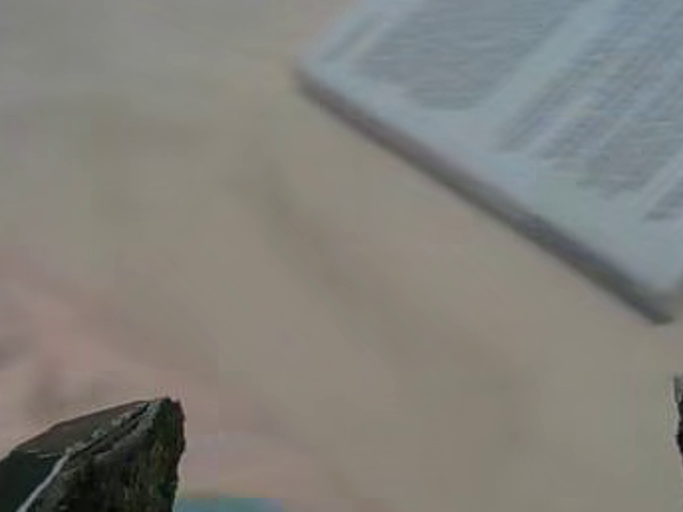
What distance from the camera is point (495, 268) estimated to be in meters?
0.24

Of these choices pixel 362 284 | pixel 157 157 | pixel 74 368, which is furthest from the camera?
pixel 157 157

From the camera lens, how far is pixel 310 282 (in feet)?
0.87

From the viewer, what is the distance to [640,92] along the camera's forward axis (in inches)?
9.76

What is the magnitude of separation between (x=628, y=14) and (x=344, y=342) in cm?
14.2

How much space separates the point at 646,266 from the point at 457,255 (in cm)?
5.7

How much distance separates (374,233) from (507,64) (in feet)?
0.25

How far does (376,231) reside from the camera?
0.880ft

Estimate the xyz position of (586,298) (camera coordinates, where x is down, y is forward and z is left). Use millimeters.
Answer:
(12, 219, -67)

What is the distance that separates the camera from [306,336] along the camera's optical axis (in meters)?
0.25

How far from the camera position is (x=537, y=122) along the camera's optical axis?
261 millimetres

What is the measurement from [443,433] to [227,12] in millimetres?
266

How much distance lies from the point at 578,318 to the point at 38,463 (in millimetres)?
167

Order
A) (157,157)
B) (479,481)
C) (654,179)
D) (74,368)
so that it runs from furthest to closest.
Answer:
1. (157,157)
2. (654,179)
3. (479,481)
4. (74,368)

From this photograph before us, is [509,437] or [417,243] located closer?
[509,437]

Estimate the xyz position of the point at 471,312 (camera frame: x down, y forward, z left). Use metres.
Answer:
(0.017, 0.231, -0.037)

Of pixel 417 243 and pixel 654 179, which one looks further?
pixel 417 243

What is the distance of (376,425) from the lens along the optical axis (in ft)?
0.72

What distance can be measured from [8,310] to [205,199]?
152 millimetres

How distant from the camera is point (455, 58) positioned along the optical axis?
299 mm

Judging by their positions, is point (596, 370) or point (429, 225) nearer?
point (596, 370)

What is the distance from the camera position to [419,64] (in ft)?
1.01

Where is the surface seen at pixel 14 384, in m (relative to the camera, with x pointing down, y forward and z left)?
(0.025, 0.157, 0.064)
